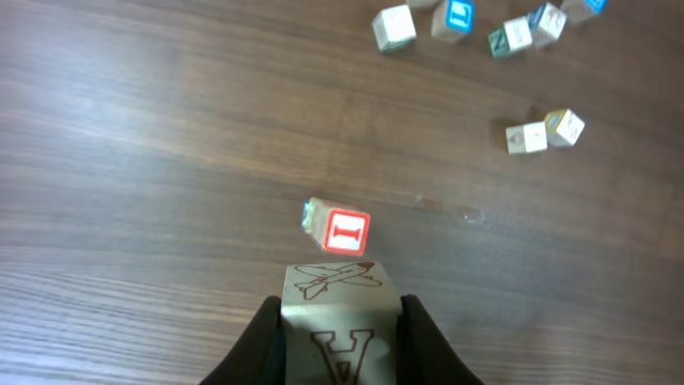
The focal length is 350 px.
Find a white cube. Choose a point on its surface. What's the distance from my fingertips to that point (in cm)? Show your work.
Where the fingertips would meet: at (339, 316), depth ~ 9.5 cm
White cube: at (392, 22), depth ~ 33.5 cm
Ahead = object depth - fingertip depth = 33.5 - 9.5 = 24.0 cm
Right of the fingertips ~ 5.0 cm
Down from the fingertips ~ -19.9 cm
Total distance = sqrt(ahead**2 + right**2 + down**2) = sqrt(24.0**2 + 5.0**2 + (-19.9)**2) = 31.6 cm
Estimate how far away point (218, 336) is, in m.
0.34
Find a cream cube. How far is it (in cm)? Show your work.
Location: (563, 123)
Opposite edges: (545, 127), (584, 127)
Size in pixels = 584 - 545 = 39 px
Real size ~ 4.4 cm
Depth = focal length * real size / size in pixels = 350 * 4.4 / 39 = 39.5 cm
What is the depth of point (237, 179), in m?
0.34
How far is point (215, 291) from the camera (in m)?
0.34
